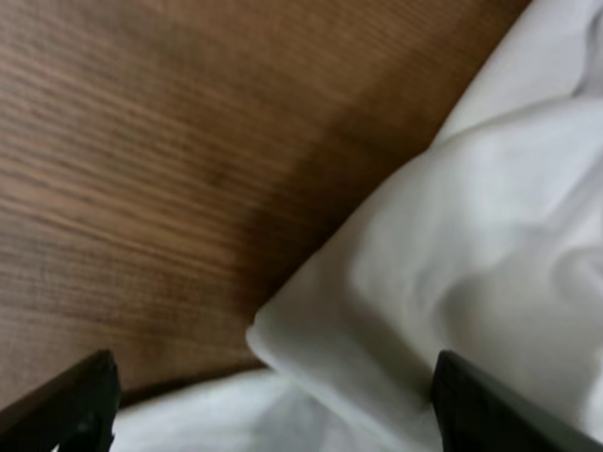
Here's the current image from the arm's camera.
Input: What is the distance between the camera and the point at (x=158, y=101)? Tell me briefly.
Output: 9.9 cm or so.
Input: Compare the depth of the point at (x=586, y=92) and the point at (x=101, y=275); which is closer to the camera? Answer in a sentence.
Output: The point at (x=101, y=275) is closer to the camera.
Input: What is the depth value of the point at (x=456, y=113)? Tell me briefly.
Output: Around 12.5 cm.
